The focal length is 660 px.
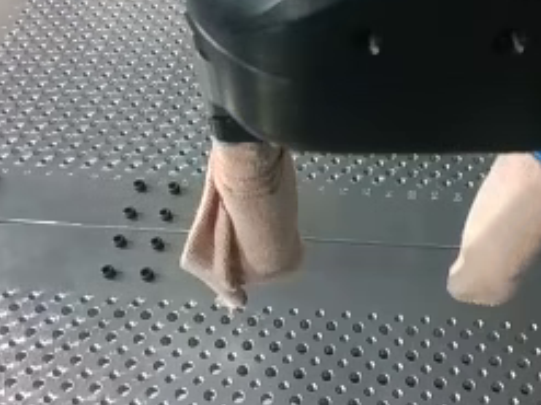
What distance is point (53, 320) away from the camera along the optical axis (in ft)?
1.700

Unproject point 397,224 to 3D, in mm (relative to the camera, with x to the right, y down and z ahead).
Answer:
(106, 18, 548)

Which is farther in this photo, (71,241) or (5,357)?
(71,241)

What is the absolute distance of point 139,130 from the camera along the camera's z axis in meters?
0.645

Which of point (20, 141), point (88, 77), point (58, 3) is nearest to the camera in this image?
point (20, 141)

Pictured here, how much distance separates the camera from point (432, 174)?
581 mm

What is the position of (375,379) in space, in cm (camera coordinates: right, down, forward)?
(7.4, 12.5, 46.2)

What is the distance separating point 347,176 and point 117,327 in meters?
0.228

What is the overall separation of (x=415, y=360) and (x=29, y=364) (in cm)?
27.5

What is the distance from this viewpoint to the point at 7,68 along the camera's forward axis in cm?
71.6

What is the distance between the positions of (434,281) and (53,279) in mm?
298

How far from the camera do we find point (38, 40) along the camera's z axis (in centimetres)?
74.4

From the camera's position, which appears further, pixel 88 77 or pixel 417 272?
pixel 88 77

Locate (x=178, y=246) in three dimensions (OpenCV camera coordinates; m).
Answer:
(-0.074, 0.036, 0.551)

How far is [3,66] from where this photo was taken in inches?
28.34

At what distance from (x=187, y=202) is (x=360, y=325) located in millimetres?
189

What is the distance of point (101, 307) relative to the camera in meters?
0.522

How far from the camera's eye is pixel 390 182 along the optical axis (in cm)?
57.8

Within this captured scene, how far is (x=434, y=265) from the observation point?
518mm

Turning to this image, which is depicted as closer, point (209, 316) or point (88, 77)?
point (209, 316)

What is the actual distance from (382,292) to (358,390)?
83 mm

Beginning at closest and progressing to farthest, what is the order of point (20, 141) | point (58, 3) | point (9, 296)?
1. point (9, 296)
2. point (20, 141)
3. point (58, 3)

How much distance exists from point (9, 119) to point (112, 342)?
0.279 m
